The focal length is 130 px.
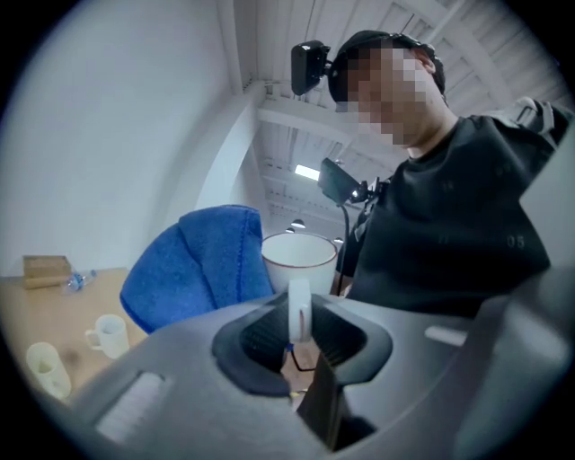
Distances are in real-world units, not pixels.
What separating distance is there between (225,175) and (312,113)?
134.5 centimetres

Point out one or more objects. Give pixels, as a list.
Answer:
- cloth (197, 266)
- mug (300, 260)

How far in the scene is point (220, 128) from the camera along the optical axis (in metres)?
0.990

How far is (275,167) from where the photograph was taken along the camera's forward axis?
10.510ft

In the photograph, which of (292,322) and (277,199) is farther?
(277,199)

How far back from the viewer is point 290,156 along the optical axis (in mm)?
2686

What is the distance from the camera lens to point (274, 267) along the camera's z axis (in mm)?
108

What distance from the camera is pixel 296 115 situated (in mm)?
1379

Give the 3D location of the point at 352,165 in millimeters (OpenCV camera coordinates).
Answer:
(1217, -1280, 2451)

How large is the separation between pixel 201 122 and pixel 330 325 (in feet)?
4.910

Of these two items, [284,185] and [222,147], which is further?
[284,185]

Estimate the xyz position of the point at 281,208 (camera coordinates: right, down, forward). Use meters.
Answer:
(-0.333, -0.643, 4.245)

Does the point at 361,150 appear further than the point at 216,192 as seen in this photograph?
Yes

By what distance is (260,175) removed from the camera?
312.9 cm

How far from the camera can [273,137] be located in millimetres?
2214

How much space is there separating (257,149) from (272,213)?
2.149 metres

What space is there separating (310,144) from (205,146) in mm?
1868

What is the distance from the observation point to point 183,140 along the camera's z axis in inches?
30.17
